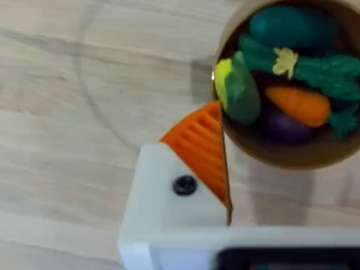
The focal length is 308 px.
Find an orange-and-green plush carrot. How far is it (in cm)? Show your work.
Location: (297, 102)
Edge pixels: (266, 96), (357, 124)
Size in the image = √((357 - 266)² + (124 - 96)²) = 95 px
True size ≈ 7.8 cm
Depth = focal length × true size / size in the image = 308 × 7.8 / 95 = 25.3 cm
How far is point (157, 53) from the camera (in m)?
0.341
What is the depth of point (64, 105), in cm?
35.6
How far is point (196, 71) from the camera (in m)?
0.341
